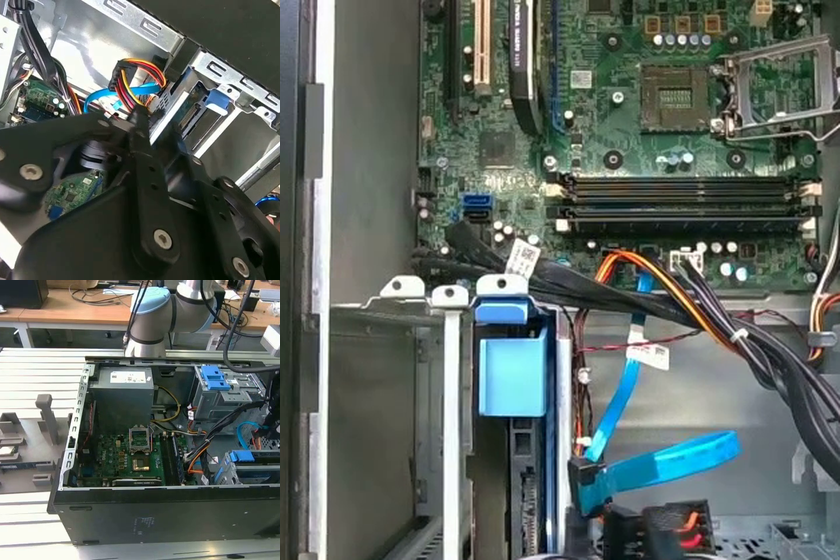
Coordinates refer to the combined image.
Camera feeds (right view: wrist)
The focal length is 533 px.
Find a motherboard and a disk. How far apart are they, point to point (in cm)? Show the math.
Motherboard: pixel (668, 121), depth ≈ 32.2 cm
Disk: pixel (510, 381), depth ≈ 17.9 cm
Difference across the image ≈ 16.2 cm
Depth difference = 32.2 - 17.9 = 14.3 cm
Straight-line distance = sqrt(difference across the image^2 + depth difference^2) = sqrt(16.2^2 + 14.3^2) = 21.6 cm
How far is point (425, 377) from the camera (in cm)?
33.4
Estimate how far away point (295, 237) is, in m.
0.17
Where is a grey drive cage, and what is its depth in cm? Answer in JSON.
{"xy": [447, 443], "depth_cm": 18.2}
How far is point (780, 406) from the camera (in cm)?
33.3
